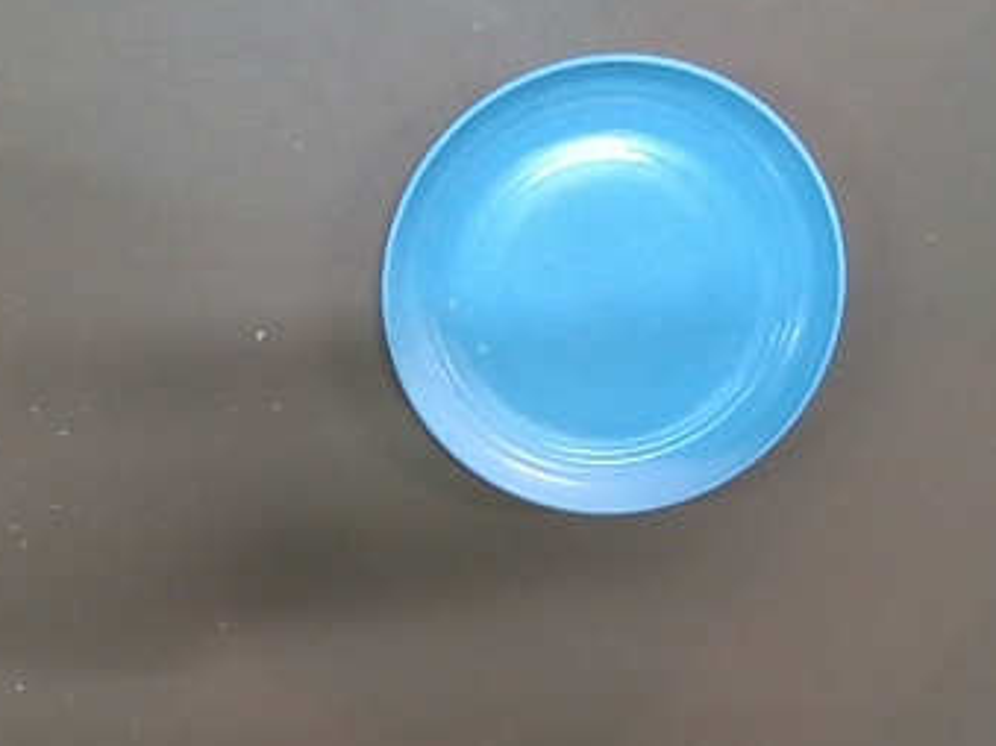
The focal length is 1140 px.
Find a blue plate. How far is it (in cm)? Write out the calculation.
Position in the image: (612, 292)
Opposite edges: (448, 448), (777, 120)
Apparent size = √((777 - 448)² + (448 - 120)²) = 465 px
True size ≈ 19.7 cm
Distance = focal length × true size / apparent size = 1140 × 19.7 / 465 = 48.3 cm
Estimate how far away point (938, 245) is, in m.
0.509
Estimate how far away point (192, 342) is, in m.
0.514
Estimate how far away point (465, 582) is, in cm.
54.6
